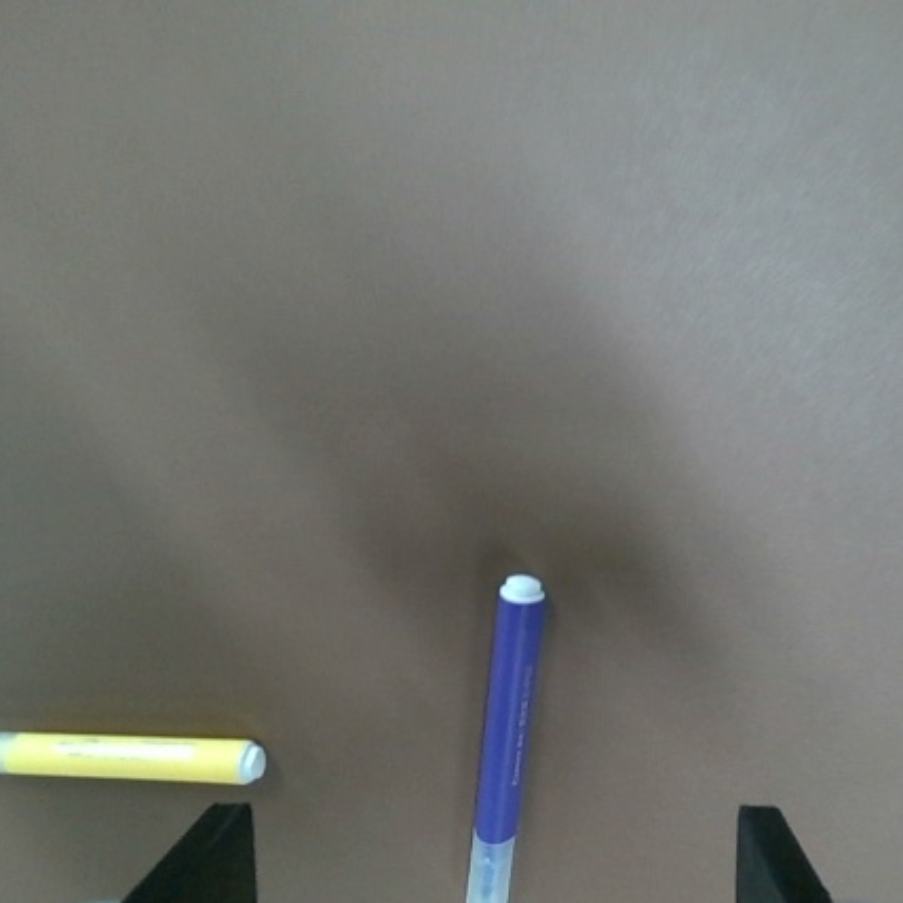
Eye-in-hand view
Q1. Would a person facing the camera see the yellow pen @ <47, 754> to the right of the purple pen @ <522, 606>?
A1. yes

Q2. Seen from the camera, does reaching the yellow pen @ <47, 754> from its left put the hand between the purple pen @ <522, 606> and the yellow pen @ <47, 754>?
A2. no

